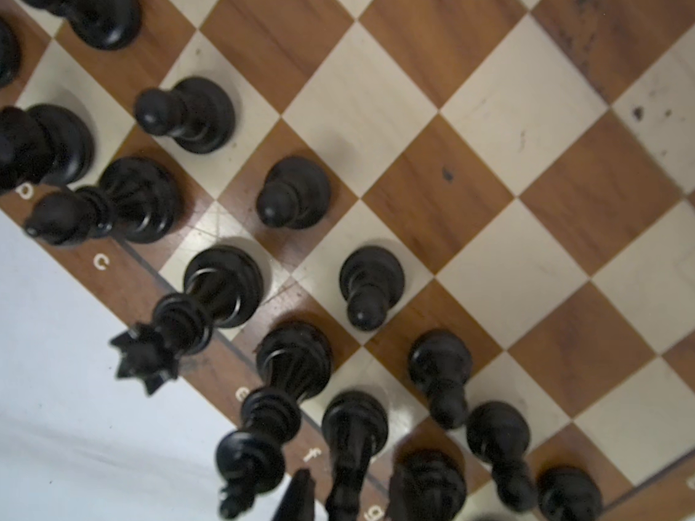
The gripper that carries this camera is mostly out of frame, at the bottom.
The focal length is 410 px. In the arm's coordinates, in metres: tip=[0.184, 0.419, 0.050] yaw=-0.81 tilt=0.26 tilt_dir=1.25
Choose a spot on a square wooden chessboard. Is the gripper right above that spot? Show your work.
Square wooden chessboard: pixel (628, 113)
Where the gripper would land: (343, 491)
Error right in the picture ≈ 0.058 m
Error up in the picture ≈ 0.079 m
Picture right, in the arm's axes = (cos(yaw), sin(yaw)) = (cos(-0.81), sin(-0.81)) = (0.689, -0.724)
Picture up, in the arm's axes = (-sin(yaw), cos(yaw)) = (0.724, 0.689)
Move = error right × picture right + error up × picture up = 0.058 × (0.689, -0.724) + 0.079 × (0.724, 0.689) = (0.097, 0.012) m
New position = tip + move = (0.184, 0.419) + (0.097, 0.012) = (0.281, 0.431) m
Length of the move = √(0.097² + 0.012²) = 0.098 m
Lined up (within 0.02 m)? 0.098 ≥ 0.02, so no
